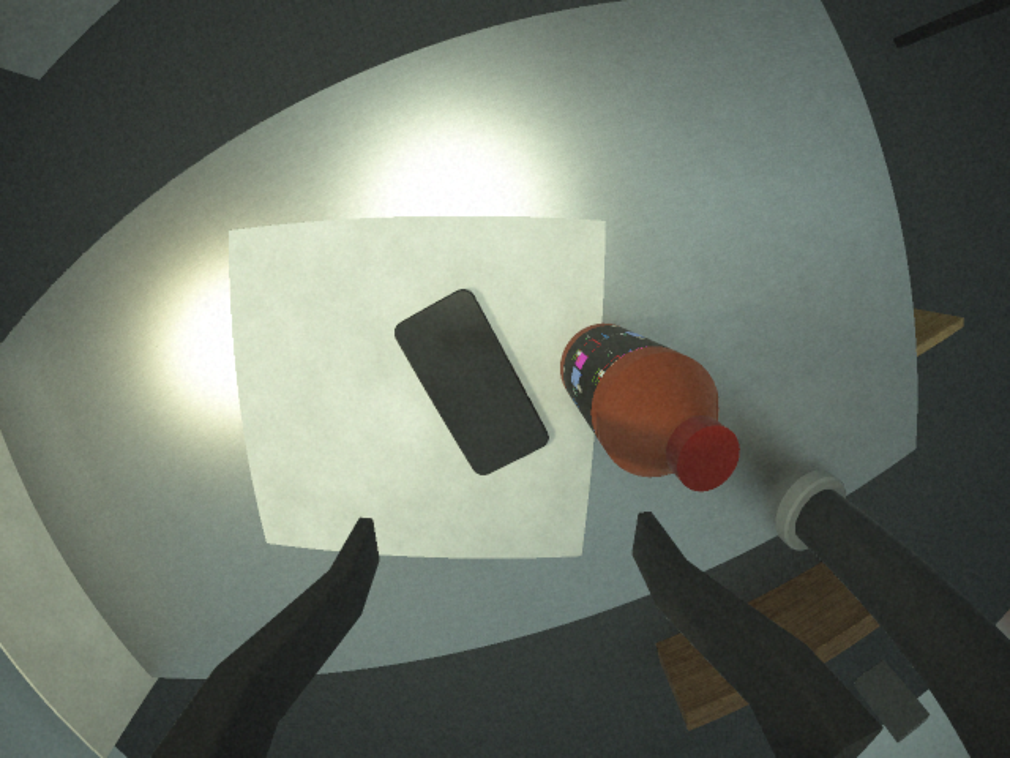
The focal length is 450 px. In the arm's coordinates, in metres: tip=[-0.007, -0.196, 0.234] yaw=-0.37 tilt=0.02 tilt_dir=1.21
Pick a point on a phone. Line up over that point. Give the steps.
Phone: at (472, 382)
Going straight down, the gripper lands at: (496, 391)
Gap right in the picture: about -0.019 m
Gap up in the picture: about 0.007 m
Picture right, in the arm's axes = (cos(yaw), sin(yaw)) = (cos(-0.37), sin(-0.37)) = (0.932, -0.362)
Picture up, in the arm's axes = (-sin(yaw), cos(yaw)) = (0.362, 0.932)
Move = gap right * picture right + gap up * picture up = -0.019 * (0.932, -0.362) + 0.007 * (0.362, 0.932) = (-0.015, 0.013) m
Target = tip + move = (-0.007, -0.196) + (-0.015, 0.013) = (-0.022, -0.183) m
Length of the move = sqrt((-0.015)^2 + 0.013^2) = 0.01985 m
Lined up before the move (within 0.02 m)? 0.01985 < 0.02, so yes
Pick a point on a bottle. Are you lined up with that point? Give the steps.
Bottle: at (649, 406)
Going straight down, the gripper lands at: (496, 391)
Gap right in the picture: about 0.068 m
Gap up in the picture: about 0.030 m (as if seen from straight overhead; perspective puts the point's pixel below the landing spot)
Picture right, in the arm's axes = (cos(yaw), sin(yaw)) = (cos(-0.37), sin(-0.37)) = (0.932, -0.362)
Picture up, in the arm's axes = (-sin(yaw), cos(yaw)) = (0.362, 0.932)
Move = gap right * picture right + gap up * picture up = 0.068 * (0.932, -0.362) + 0.030 * (0.362, 0.932) = (0.074, 0.003) m
Target = tip + move = (-0.007, -0.196) + (0.074, 0.003) = (0.067, -0.193) m
Length of the move = sqrt(0.074^2 + 0.003^2) = 0.074 m
Lined up (within 0.02 m)? 0.074 >= 0.02, so no
